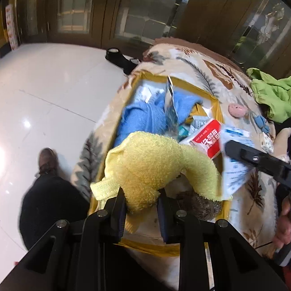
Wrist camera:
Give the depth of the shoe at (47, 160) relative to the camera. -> 46.7cm.
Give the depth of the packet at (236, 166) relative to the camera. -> 13.0cm.
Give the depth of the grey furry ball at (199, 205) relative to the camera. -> 15.6cm.
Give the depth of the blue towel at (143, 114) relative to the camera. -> 18.8cm.
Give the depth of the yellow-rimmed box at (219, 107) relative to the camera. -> 26.1cm.
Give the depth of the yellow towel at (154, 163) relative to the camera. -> 9.6cm.
